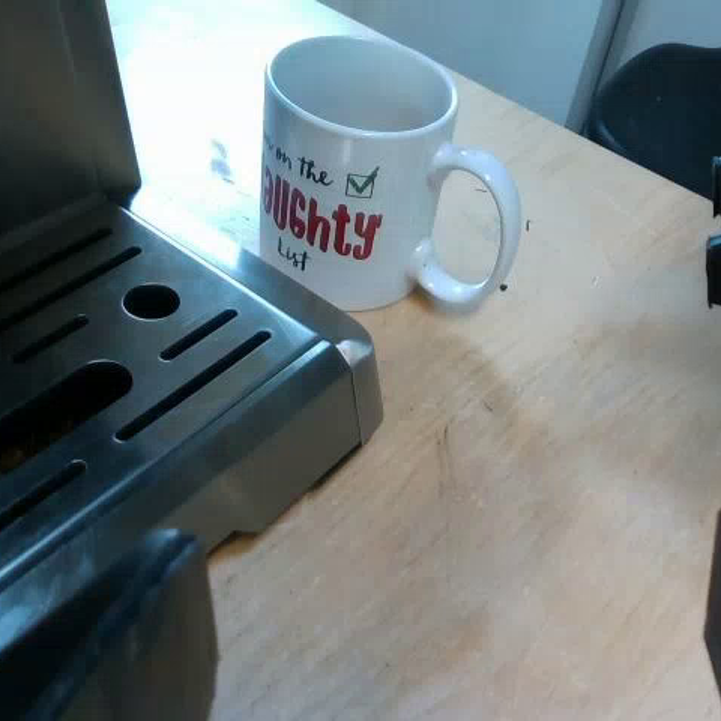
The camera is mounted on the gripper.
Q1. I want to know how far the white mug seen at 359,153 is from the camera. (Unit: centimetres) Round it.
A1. 36 cm

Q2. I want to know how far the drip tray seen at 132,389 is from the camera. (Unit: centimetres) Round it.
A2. 29 cm

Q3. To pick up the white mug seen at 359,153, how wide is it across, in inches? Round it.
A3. 4 in

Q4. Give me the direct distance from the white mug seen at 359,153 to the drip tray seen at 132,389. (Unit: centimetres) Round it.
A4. 13 cm

